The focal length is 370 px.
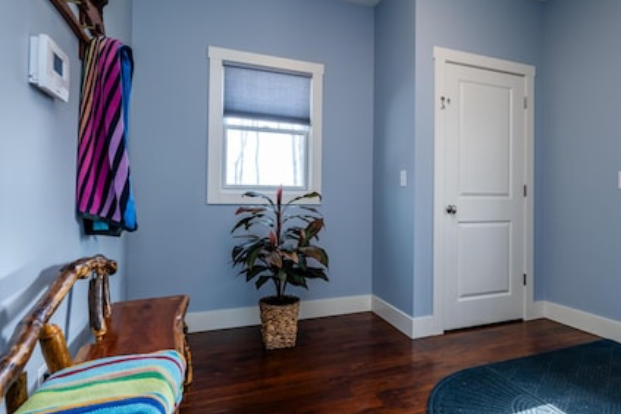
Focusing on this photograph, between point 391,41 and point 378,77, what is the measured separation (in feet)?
1.06

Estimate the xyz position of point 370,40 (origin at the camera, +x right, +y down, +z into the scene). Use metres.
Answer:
(0.57, -1.51, 3.23)

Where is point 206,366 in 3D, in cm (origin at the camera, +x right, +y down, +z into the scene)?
(-58, 93, 233)

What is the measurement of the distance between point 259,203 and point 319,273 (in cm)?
80

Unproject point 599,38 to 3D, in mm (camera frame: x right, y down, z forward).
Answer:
(2153, -1251, 2403)

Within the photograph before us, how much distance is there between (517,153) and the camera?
112 inches

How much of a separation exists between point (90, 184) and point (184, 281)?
1.45 metres

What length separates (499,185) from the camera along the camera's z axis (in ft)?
9.20

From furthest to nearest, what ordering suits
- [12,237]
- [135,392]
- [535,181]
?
[535,181]
[12,237]
[135,392]

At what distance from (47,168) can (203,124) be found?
164cm

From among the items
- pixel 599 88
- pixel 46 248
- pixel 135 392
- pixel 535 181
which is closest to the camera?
pixel 135 392

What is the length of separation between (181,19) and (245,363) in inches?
95.8

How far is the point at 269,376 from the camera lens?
2.15 metres

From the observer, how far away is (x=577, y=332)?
2555 millimetres

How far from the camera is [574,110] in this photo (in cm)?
262

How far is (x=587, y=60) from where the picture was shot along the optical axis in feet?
8.19

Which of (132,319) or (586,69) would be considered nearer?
(132,319)

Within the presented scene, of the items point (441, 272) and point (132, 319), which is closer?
point (132, 319)

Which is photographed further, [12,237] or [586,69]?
[586,69]

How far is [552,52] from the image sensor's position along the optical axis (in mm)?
2797

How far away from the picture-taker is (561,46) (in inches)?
107

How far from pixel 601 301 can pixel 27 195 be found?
10.7 ft

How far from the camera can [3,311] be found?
1082mm
